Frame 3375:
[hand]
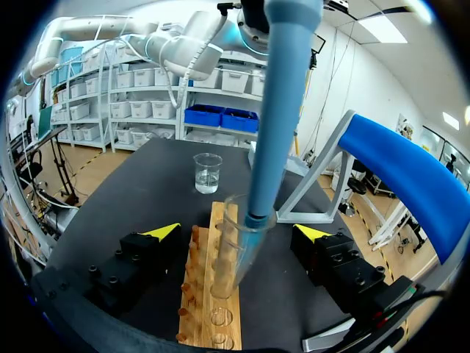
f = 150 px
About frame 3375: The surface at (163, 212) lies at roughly 294 millimeters from the camera.
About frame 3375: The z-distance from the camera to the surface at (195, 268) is 197 millimeters.
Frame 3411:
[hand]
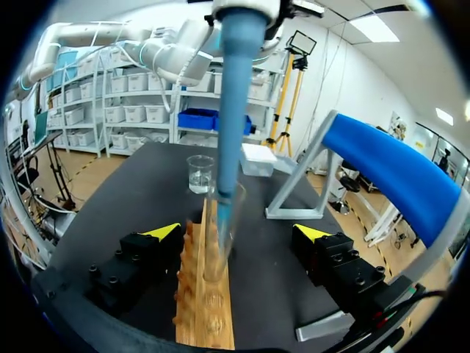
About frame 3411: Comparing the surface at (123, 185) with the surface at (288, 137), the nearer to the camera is the surface at (123, 185).
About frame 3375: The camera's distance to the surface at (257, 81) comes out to 1412 millimeters.
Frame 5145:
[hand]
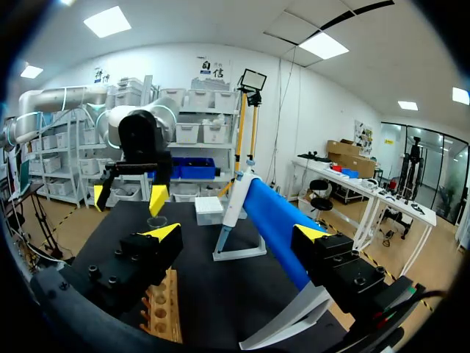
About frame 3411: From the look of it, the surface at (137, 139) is 1660 millimeters from the camera.
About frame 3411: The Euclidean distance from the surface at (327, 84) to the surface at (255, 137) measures 1640 millimeters.
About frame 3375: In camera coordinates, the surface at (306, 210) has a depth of 378 millimeters.
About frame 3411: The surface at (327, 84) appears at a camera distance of 1964 millimeters.
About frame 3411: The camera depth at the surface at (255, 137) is 1800 millimeters.
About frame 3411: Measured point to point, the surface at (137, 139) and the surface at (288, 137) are 1986 millimeters apart.
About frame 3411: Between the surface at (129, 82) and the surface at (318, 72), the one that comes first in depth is the surface at (129, 82).
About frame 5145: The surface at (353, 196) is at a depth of 2500 millimeters.
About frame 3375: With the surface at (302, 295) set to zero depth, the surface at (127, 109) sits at 1395 millimeters.
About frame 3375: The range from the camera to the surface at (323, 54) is 1613 millimeters.
